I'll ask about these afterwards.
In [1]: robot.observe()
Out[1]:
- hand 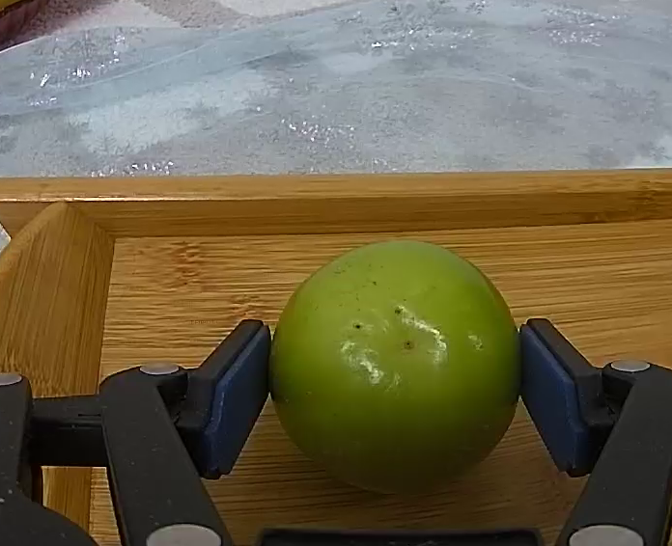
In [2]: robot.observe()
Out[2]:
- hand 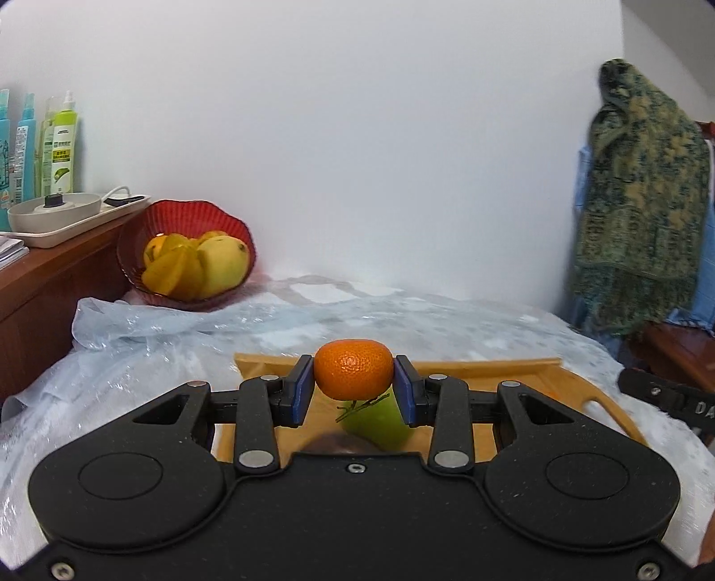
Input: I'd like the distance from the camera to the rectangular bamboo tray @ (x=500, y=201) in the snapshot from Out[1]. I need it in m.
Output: Around 0.238 meters.
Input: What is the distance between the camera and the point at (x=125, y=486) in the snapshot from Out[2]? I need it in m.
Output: Around 0.042 meters.
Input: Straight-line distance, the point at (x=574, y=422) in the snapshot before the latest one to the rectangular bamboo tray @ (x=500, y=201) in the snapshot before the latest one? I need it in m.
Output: Around 0.142 meters.
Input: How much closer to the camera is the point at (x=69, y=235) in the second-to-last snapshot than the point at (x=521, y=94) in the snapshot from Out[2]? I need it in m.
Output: 0.345 meters.
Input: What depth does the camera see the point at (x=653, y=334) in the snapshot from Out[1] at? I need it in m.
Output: Around 0.215 meters.
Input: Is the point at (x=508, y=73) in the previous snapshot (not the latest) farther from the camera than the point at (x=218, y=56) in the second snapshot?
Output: No.
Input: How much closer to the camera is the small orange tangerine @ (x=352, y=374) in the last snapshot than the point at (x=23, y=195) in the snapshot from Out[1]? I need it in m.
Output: 0.083 meters.
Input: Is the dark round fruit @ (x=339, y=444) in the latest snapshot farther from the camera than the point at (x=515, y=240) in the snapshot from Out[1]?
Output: No.
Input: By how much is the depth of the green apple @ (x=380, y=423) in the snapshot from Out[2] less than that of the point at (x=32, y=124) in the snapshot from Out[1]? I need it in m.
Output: 0.074 meters.
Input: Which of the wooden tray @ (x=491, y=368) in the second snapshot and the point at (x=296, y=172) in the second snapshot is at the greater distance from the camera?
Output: The point at (x=296, y=172) in the second snapshot.
